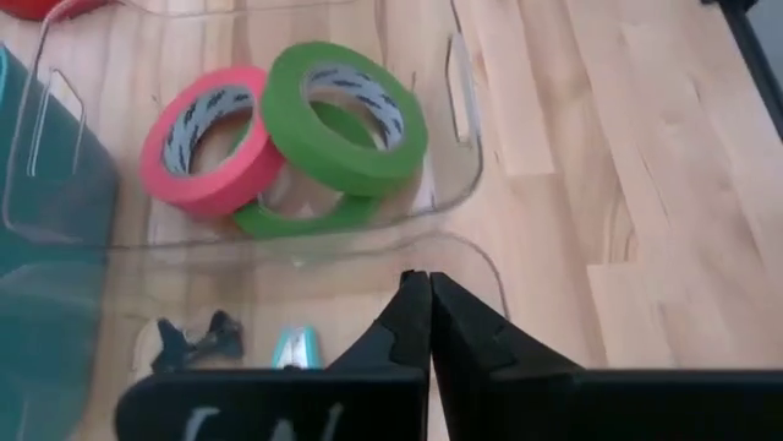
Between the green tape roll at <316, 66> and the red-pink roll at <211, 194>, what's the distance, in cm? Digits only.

11.2

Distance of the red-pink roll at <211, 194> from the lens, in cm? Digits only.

25.5

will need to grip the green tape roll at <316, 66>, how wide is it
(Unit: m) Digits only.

0.115

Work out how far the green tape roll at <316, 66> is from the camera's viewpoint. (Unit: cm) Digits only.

27.5

